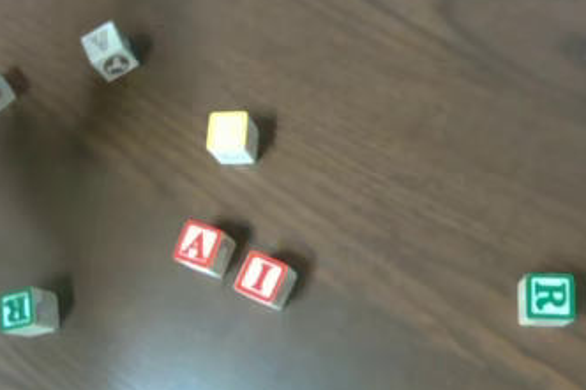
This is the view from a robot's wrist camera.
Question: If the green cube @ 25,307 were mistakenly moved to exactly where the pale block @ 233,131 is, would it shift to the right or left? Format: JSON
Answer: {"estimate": "right"}

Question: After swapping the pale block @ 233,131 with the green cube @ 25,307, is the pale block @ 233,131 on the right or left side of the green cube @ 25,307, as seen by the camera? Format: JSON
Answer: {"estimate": "left"}

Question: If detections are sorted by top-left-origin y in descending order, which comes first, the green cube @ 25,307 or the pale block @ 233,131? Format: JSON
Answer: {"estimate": "the green cube"}

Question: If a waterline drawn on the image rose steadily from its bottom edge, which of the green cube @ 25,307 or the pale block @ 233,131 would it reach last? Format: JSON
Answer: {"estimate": "the pale block"}

